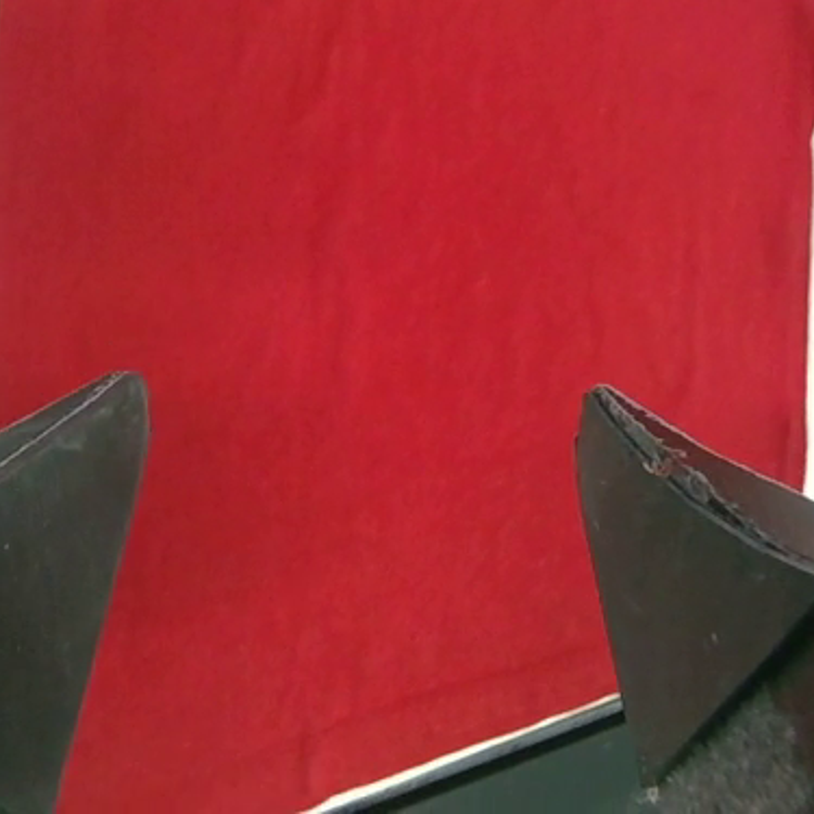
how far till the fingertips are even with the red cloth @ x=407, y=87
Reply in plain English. Projected onto the approach axis, the distance from the fingertips to the red cloth comes to 23.2 centimetres.
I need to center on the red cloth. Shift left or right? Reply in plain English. Measured against the claw, the red cloth lies right.
